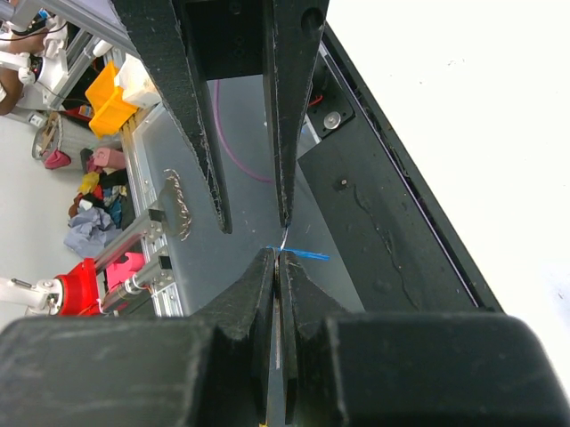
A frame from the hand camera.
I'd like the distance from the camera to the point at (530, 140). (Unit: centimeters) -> That's 41.0 cm.
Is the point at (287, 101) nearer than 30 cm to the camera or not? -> yes
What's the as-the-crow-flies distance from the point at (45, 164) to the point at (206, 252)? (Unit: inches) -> Best guess: 96.0 in.
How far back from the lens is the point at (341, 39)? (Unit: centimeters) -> Roughly 59.5 cm from the viewpoint.
